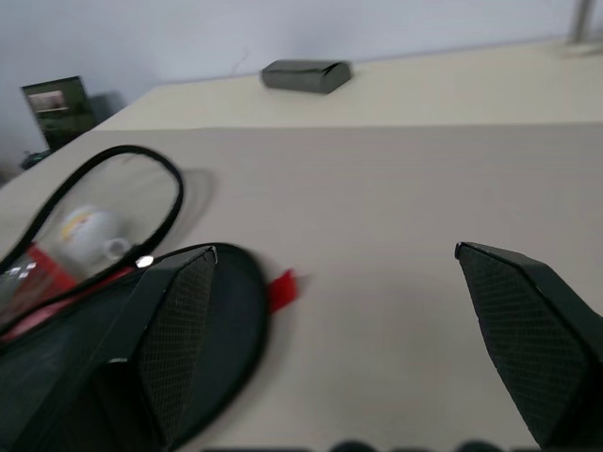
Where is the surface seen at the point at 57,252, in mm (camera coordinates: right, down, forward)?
(-253, 29, 389)

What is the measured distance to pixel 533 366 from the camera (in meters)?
0.070

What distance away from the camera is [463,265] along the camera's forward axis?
4.05 inches

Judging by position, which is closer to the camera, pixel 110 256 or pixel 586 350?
pixel 586 350

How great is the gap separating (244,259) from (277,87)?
40.7 centimetres

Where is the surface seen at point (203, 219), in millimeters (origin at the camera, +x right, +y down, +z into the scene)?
(-88, -6, 352)

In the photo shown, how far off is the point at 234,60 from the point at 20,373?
63.8cm

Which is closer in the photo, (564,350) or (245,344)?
(564,350)

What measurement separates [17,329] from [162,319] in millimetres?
321

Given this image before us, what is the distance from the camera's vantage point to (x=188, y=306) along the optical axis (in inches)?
3.16

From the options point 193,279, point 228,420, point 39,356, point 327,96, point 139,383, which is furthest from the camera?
point 327,96

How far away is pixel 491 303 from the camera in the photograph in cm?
8.7

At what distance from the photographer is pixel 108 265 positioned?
1.137ft

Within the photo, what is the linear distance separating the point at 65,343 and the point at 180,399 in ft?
0.847

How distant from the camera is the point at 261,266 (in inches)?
10.95

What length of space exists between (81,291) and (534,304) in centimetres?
33.7

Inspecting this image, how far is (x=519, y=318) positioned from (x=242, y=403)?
0.173 m

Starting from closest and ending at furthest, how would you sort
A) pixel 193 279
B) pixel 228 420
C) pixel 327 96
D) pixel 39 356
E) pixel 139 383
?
1. pixel 139 383
2. pixel 193 279
3. pixel 228 420
4. pixel 39 356
5. pixel 327 96

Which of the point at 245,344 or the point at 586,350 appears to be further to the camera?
the point at 245,344

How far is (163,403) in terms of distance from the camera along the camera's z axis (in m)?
0.066

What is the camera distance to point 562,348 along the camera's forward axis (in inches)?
2.47

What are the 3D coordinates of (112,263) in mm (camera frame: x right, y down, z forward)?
(-173, 35, 348)

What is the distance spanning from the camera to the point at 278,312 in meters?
0.243
